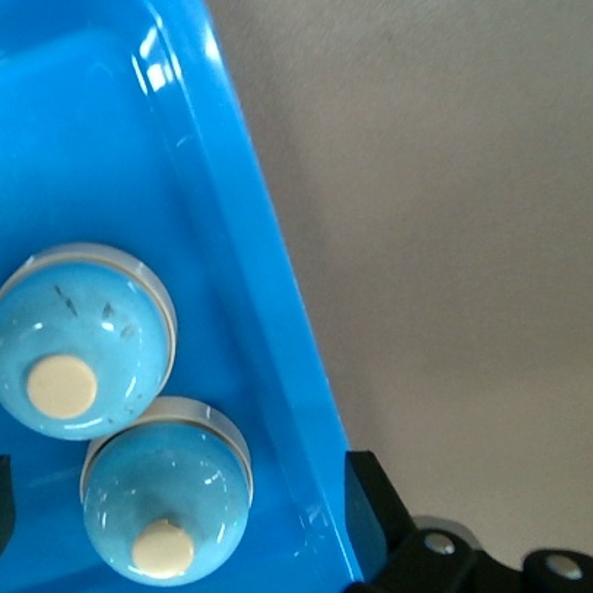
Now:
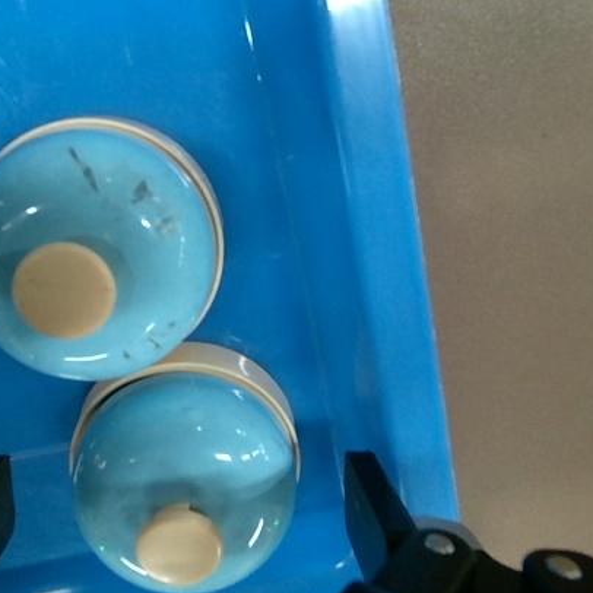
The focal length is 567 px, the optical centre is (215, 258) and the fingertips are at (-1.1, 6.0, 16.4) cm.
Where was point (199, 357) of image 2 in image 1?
[168, 409]
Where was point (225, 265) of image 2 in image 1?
[178, 338]
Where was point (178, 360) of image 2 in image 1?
[152, 413]
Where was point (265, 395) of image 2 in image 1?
[219, 433]
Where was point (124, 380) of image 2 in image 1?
[113, 433]
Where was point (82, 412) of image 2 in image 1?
[86, 458]
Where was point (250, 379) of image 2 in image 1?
[207, 421]
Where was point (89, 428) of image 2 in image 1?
[92, 469]
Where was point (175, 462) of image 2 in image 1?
[156, 490]
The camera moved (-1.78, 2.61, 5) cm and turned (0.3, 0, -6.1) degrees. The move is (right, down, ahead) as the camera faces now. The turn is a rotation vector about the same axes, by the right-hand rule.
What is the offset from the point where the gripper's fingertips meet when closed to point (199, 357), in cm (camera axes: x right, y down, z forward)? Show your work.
Match in image 1: (168, 409)
Lens distortion: small
Corrected for the turn = (168, 409) rotated by (-0.3, 0, 6.1) degrees = (152, 406)
Disparity in y = 406 − 357 = 49 px
Pixels from centre = 406 − 258 = 148 px
Depth = (focal length × move down − pixels from centre × move ahead) / disparity = (567 × 2.61 − 148 × 5) / 49 = (1479.87 − 740) / 49 = 739.87 / 49 = 15.1 cm
Right of the camera = (x − centre x) × depth / focal length = (199 − 215) × 15.1 / 567 = -0.4 cm
Down from the camera = (y − centre y) × depth / focal length = (357 − 258) × 15.1 / 567 = 2.6 cm
Offset = (right, down, depth) − fingertips = (-0.4, 2.6, 15.1) − (-1.1, 6.0, 16.4) = (0.7, -3.4, -1.3) cm
Between the fingers? no
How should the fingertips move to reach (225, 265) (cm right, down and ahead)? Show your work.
Match in image 1: (178, 338)
Lens distortion: small
Corrected for the turn = (178, 338) rotated by (-0.3, 0, 6.1) degrees = (170, 337)
Disparity in y = 337 − 265 = 72 px
Pixels from centre = 337 − 258 = 79 px
Depth = (focal length × move down − pixels from centre × move ahead) / disparity = (567 × 2.61 − 79 × 5) / 72 = (1479.87 − 395) / 72 = 1084.87 / 72 = 15.1 cm
Right of the camera = (x − centre x) × depth / focal length = (225 − 215) × 15.1 / 567 = 0.3 cm
Down from the camera = (y − centre y) × depth / focal length = (265 − 258) × 15.1 / 567 = 0.2 cm
Offset = (right, down, depth) − fingertips = (0.3, 0.2, 15.1) − (-1.1, 6.0, 16.4) = (1.4, -5.8, -1.3) cm
Between the fingers? no
